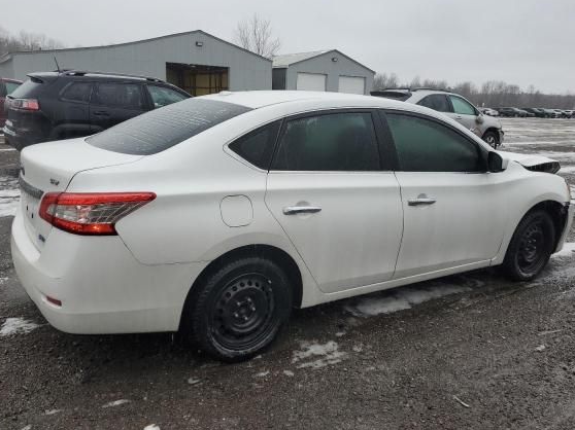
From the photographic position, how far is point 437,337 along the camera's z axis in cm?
344

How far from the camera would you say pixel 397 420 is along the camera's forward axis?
8.38ft

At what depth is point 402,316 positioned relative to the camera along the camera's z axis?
12.3 ft

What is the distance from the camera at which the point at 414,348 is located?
3.29 meters

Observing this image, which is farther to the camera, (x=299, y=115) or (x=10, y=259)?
(x=10, y=259)

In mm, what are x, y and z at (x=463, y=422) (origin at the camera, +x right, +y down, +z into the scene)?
(922, 1090, 2552)

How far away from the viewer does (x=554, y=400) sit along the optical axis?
2.77m

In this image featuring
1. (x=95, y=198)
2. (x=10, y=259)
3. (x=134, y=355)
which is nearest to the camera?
(x=95, y=198)

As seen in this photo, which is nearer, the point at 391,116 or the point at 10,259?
the point at 391,116

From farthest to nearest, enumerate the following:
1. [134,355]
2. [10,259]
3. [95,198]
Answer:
[10,259] → [134,355] → [95,198]

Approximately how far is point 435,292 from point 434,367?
4.10ft

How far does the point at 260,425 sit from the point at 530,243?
3.19m

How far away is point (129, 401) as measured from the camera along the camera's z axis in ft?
8.57

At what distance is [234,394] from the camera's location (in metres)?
2.71

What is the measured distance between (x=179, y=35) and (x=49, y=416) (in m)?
28.5

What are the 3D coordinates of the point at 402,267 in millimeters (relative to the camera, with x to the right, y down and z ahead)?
(844, 389, 3578)

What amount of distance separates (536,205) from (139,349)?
3.54 meters

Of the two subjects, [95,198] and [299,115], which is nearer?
[95,198]

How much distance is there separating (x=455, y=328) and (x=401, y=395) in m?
1.04

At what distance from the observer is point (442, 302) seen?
158 inches

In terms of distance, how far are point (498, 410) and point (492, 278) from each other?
7.07 ft

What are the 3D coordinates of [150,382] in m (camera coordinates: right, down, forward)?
(-0.78, 0.96, 2.79)

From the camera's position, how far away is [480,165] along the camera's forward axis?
3978 mm
